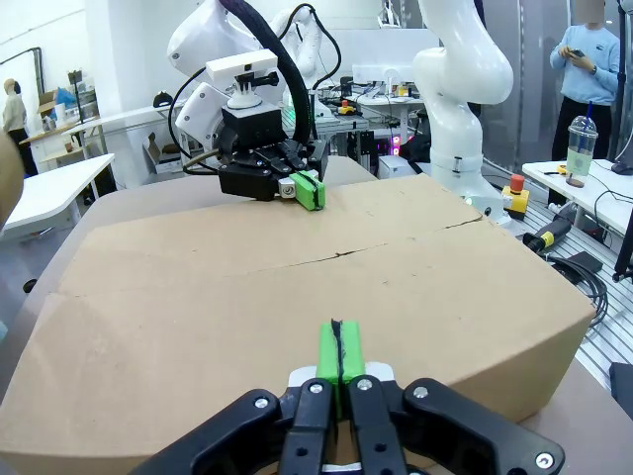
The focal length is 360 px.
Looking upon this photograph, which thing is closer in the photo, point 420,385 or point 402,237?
point 420,385

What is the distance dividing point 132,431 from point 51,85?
5.565 meters

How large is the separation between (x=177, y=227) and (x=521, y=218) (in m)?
0.799

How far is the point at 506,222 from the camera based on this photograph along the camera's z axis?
0.742 m

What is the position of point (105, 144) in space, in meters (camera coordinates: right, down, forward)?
(-2.068, -0.952, 3.055)

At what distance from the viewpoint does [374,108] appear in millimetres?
2136

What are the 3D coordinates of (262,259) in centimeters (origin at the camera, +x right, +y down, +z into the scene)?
(-3.6, 1.3, 24.8)

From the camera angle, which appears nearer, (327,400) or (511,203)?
(327,400)

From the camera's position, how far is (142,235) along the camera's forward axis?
296 millimetres

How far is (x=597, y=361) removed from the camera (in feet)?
1.290

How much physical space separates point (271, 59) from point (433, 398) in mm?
365

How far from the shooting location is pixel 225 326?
19.0 centimetres

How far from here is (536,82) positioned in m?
2.518

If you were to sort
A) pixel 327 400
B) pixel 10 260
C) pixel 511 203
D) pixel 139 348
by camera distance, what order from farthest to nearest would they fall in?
pixel 10 260 > pixel 511 203 > pixel 139 348 > pixel 327 400

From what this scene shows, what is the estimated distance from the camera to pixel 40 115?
3.732 meters

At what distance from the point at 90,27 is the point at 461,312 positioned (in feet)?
13.131

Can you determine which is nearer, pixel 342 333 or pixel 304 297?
pixel 342 333

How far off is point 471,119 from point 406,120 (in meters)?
1.728

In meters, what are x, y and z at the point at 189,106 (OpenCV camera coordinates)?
(-0.147, -0.159, 0.386)

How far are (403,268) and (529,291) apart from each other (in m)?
0.084

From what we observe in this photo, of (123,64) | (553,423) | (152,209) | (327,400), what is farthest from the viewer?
(123,64)

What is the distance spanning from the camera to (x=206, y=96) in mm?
384

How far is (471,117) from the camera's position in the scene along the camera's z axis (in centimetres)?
64.4
